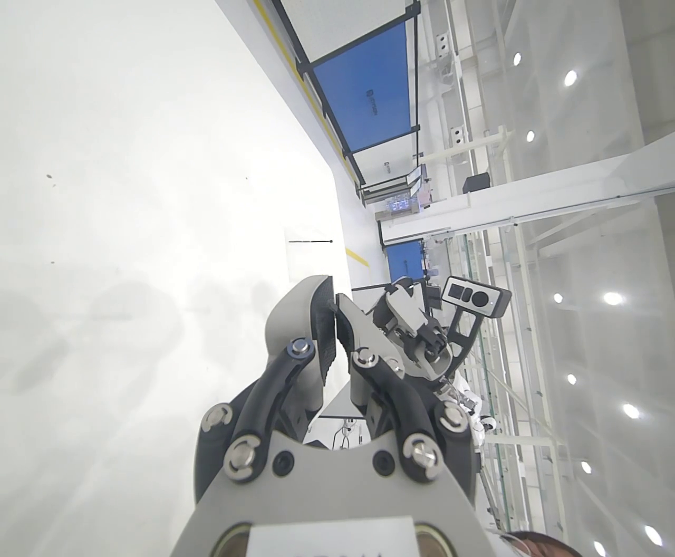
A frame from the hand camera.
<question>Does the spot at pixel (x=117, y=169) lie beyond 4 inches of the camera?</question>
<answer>yes</answer>
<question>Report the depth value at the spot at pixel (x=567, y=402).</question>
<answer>approx. 371.5 centimeters</answer>
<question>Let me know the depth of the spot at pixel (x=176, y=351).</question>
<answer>approx. 19.1 centimeters</answer>
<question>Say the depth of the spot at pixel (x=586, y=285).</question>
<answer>approx. 320.2 centimeters</answer>
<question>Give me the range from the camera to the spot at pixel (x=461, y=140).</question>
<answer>approx. 422.2 centimeters</answer>
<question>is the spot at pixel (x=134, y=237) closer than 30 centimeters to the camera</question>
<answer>yes</answer>
